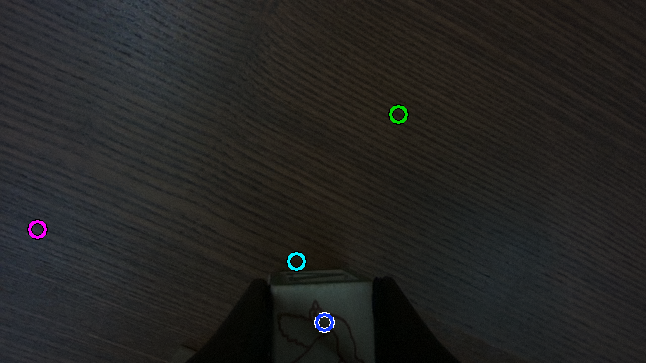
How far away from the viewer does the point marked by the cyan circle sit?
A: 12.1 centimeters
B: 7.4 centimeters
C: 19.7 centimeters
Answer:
A
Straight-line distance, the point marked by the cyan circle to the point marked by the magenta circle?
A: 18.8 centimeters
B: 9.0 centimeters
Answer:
B
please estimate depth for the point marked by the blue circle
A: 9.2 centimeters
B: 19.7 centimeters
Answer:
A
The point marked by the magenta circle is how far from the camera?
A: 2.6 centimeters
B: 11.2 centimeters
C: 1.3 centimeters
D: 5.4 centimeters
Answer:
B
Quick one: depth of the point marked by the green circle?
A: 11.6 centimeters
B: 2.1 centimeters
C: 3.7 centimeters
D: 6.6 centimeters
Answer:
A
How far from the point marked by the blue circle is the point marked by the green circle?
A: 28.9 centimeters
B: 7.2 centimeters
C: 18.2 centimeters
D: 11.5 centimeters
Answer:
B
